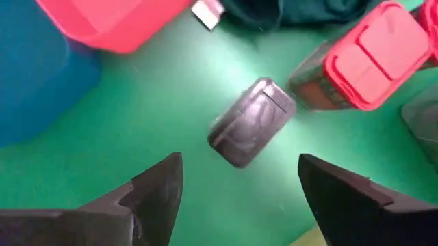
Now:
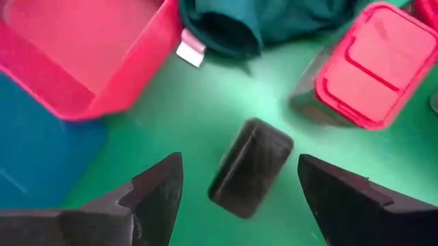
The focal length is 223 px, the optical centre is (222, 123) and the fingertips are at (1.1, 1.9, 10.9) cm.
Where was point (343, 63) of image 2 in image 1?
[353, 46]
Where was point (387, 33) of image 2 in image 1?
[394, 28]
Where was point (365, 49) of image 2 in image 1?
[373, 38]
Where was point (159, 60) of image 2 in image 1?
[174, 11]
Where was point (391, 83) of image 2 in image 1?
[387, 73]
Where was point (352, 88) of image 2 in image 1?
[355, 69]
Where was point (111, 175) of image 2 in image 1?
[96, 119]
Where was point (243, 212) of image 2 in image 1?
[238, 163]
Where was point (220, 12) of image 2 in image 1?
out of view
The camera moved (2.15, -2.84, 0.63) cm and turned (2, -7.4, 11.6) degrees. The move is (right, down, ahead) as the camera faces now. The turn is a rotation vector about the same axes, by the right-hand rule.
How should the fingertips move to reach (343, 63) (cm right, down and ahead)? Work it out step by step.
Match in image 1: (353, 46)
Lens distortion: small
Without the rotation = (353, 46) rotated by (-2, 7.4, -11.6) degrees = (373, 19)
Parallax in y = 19 - 63 = -44 px
Pixels from centre = 19 - 123 = -104 px
Depth = (focal length * move down - pixels from centre * move ahead) / parallax = (223 * (-2.84) - (-104) * 0.63) / (-44) = (-633.32 - (-65.52)) / (-44) = -567.8 / (-44) = 12.9 cm
Right of the camera: about 7.1 cm
Down from the camera: about -3.6 cm
From the fingertips = (right, down, depth) - fingertips = (7.1, -3.6, 12.9) - (1.1, 1.9, 10.9) = (6.0, -5.5, 2.0) cm
Is that point where the fingertips would close? no
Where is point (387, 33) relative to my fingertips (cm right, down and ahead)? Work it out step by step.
Match in image 1: (394, 28)
Lens distortion: small
Without the rotation = (394, 28) rotated by (-2, 7.4, -11.6) degrees = (416, -11)
Parallax in y = -11 - 33 = -44 px
Pixels from centre = -11 - 123 = -134 px
Depth = (focal length * move down - pixels from centre * move ahead) / parallax = (223 * (-2.84) - (-134) * 0.63) / (-44) = (-633.32 - (-84.42)) / (-44) = -548.9 / (-44) = 12.5 cm
Right of the camera: about 9.4 cm
Down from the camera: about -5.2 cm
From the fingertips = (right, down, depth) - fingertips = (9.4, -5.2, 12.5) - (1.1, 1.9, 10.9) = (8.3, -7.1, 1.6) cm
Is that point where the fingertips would close? no
